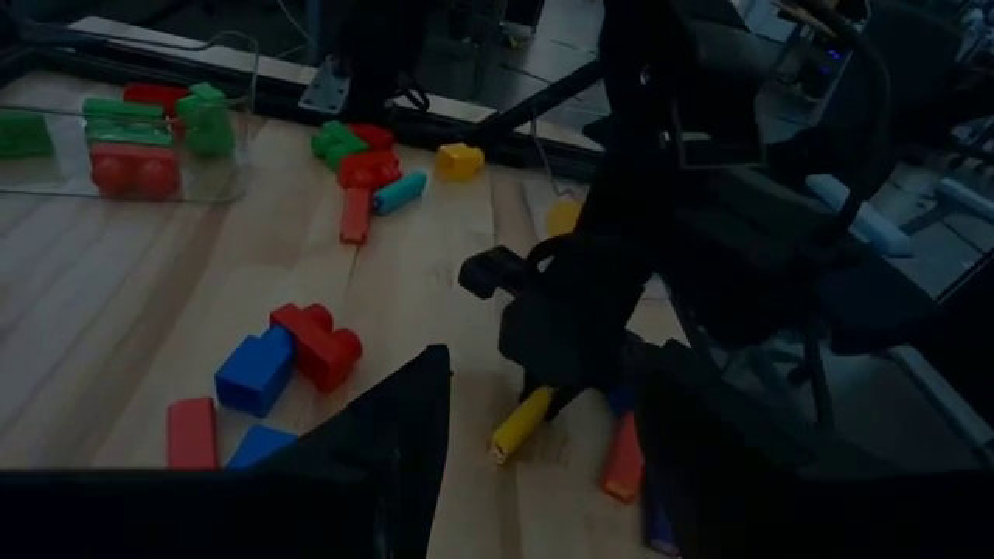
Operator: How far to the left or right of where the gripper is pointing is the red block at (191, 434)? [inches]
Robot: left 8
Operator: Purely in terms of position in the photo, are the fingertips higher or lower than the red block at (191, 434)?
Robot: higher
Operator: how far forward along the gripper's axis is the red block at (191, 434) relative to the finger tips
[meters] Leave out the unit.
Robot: 0.15
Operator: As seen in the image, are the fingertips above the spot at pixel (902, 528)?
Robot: yes
